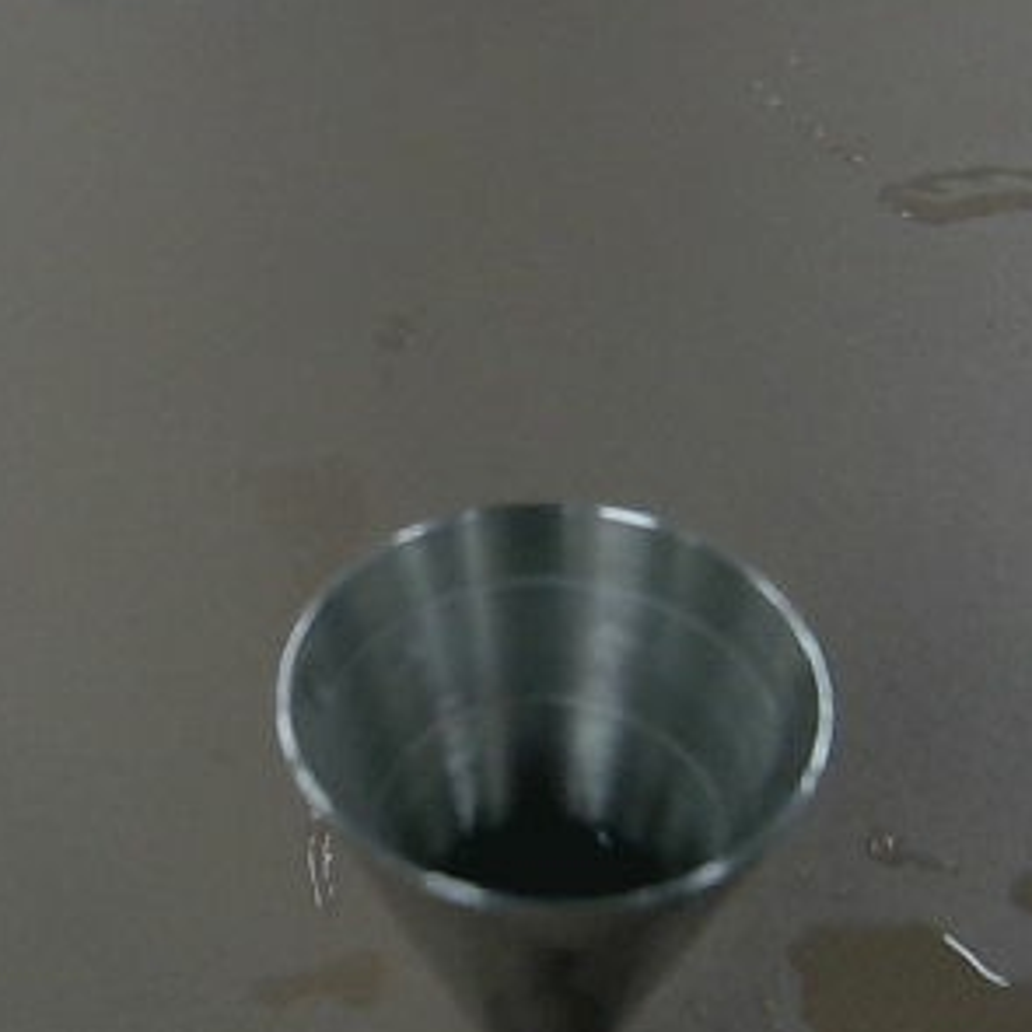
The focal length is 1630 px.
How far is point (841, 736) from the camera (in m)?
0.274
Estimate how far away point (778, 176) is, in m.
0.397
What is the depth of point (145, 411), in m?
0.356
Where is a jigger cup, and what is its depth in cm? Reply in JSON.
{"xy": [550, 711], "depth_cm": 16.7}
